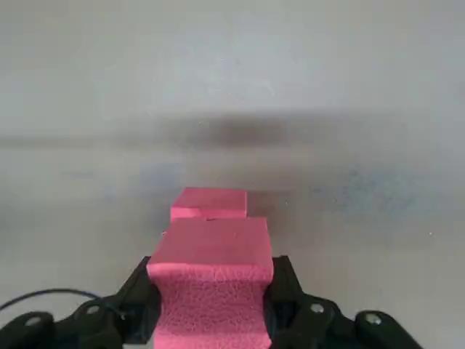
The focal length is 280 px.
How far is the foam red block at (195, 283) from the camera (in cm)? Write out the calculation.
Physical size ≈ 4.8 cm
Edges: (154, 283), (269, 283)
Size in the image = 269 − 154 = 115 px
Distance from the camera = focal length × physical size / size in the image = 280 × 4.8 / 115 = 11.7 cm
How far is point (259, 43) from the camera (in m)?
0.249
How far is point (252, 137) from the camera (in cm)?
27.0
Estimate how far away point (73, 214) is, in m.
0.295
